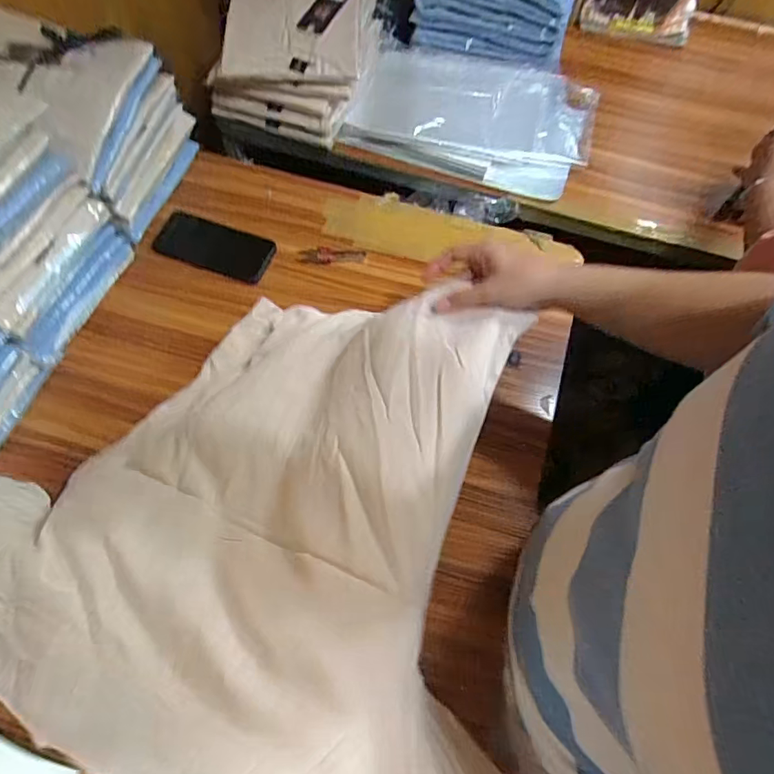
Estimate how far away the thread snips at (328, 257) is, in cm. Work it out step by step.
Edge pixels: (298, 256), (366, 256)
Real span parallel to the image plane ≈ 10.5 cm
Span in the image = 366 − 298 = 68 px
Focal length ≈ 490 px
Depth = focal length × real span / span in the image = 490 × 10.5 / 68 = 75.7 cm
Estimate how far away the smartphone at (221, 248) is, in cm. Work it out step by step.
Edge pixels: (159, 230), (269, 266)
Real span parallel to the image plane ≈ 17.4 cm
Span in the image = √((269 − 159)² + (266 − 230)²) = 116 px
Depth = focal length × real span / span in the image = 490 × 17.4 / 116 = 73.5 cm
